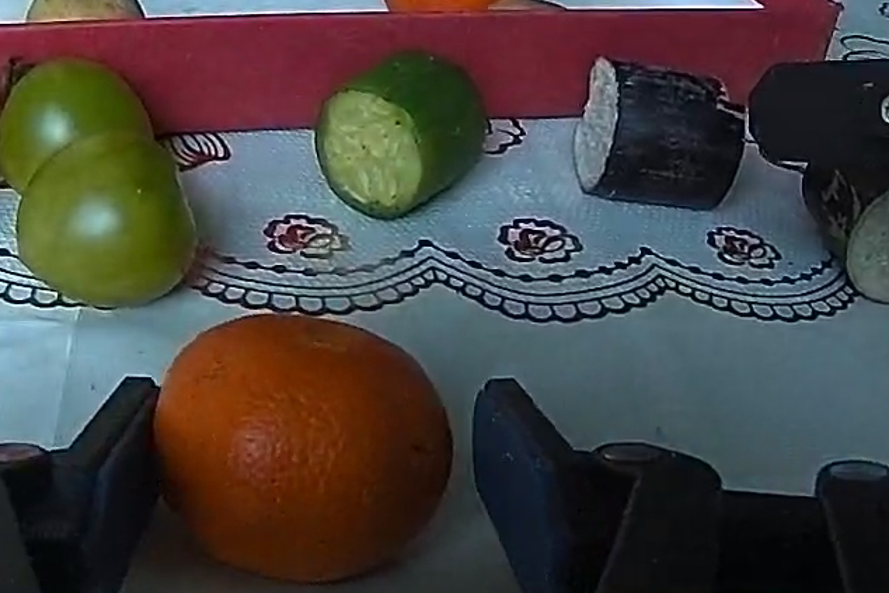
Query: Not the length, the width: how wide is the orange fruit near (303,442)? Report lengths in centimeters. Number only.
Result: 3.9
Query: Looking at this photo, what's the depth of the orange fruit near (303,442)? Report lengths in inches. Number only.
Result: 4.9
